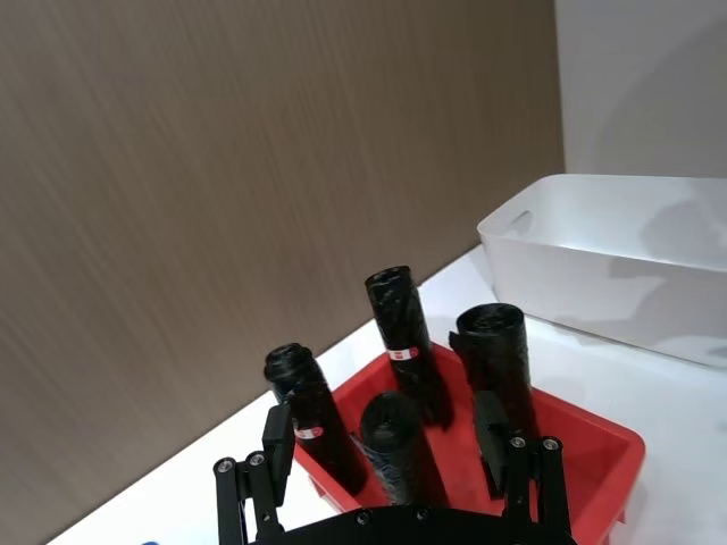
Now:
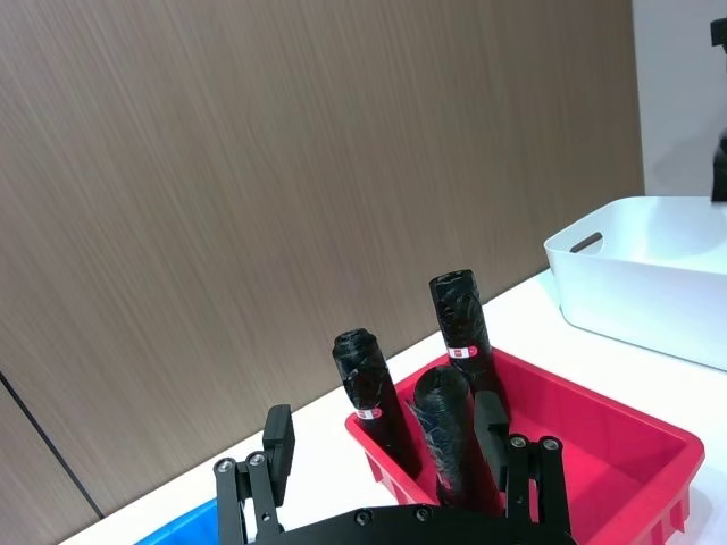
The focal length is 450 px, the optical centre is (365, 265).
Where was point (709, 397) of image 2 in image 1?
[637, 378]
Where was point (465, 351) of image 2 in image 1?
[406, 353]
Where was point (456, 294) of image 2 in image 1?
[394, 296]
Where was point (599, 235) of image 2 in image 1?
[527, 212]
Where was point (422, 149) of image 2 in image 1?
[348, 127]
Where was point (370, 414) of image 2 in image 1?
[310, 434]
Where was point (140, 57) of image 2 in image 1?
out of view
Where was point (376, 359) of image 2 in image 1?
[313, 376]
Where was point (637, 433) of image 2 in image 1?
[581, 431]
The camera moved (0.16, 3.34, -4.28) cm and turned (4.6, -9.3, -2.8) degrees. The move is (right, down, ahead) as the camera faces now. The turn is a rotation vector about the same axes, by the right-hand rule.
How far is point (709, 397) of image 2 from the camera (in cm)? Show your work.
In image 1: (637, 378)
Lens distortion: small
Corrected for the turn = (637, 378) rotated by (-4.6, 9.3, 2.8) degrees = (750, 452)
Shift in y = 452 − 397 = 55 px
Pixels from centre = 452 − 265 = 187 px
Depth = (focal length × move down − pixels from centre × move ahead) ÷ shift = (450 × 3.34 − 187 × (-4.28)) ÷ 55 = (1503 − (-800.36)) ÷ 55 = 2303.36 ÷ 55 = 41.9 cm
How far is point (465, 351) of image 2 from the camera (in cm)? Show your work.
In image 1: (406, 353)
Lens distortion: small
Corrected for the turn = (406, 353) rotated by (-4.6, 9.3, 2.8) degrees = (477, 398)
Shift in y = 398 − 351 = 47 px
Pixels from centre = 398 − 265 = 133 px
Depth = (focal length × move down − pixels from centre × move ahead) ÷ shift = (450 × 3.34 − 133 × (-4.28)) ÷ 47 = (1503 − (-569.24)) ÷ 47 = 2072.24 ÷ 47 = 44.1 cm
